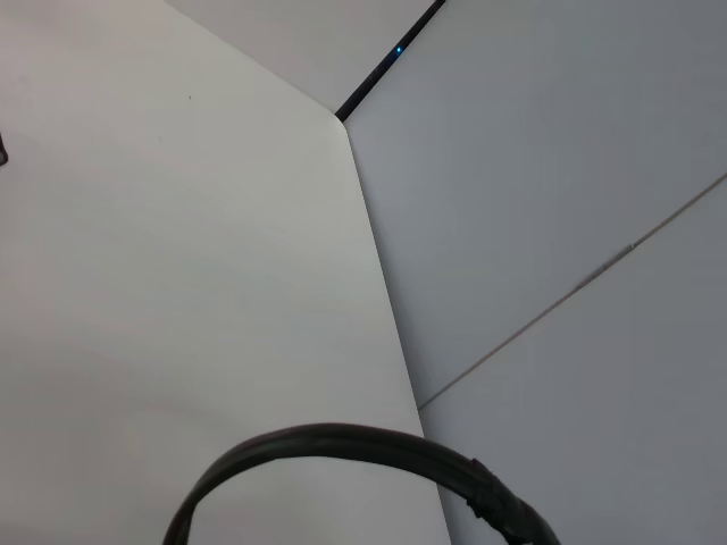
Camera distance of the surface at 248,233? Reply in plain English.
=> Seen from the camera, the surface at 248,233 lies at a depth of 53.9 cm.
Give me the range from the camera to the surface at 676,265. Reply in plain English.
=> Measured from the camera, the surface at 676,265 is 43.6 cm away.
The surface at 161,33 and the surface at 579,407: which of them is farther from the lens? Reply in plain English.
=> Measured from the camera, the farther of the surface at 161,33 and the surface at 579,407 is the surface at 161,33.
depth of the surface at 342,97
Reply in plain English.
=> The surface at 342,97 lies at roughly 81.4 cm from the camera.
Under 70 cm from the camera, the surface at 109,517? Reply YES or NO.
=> YES
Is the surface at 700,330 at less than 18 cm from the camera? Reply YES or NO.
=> NO
